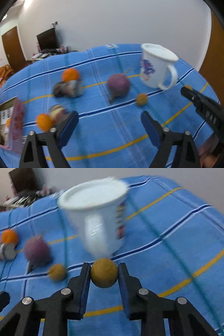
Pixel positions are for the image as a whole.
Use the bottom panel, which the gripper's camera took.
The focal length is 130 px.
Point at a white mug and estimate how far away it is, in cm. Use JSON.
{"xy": [97, 218], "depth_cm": 14.8}
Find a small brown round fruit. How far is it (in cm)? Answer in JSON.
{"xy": [104, 276], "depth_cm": 10.9}
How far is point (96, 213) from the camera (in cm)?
14.9
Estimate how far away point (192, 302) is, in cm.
10.5
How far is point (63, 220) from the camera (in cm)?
27.7
